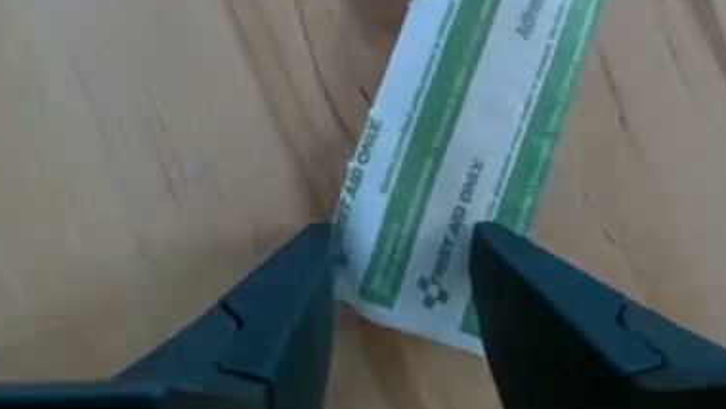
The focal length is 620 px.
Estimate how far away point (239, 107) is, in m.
0.100
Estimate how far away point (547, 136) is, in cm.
10.3
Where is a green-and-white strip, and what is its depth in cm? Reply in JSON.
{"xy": [493, 64], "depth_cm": 10.2}
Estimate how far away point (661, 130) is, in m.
0.104
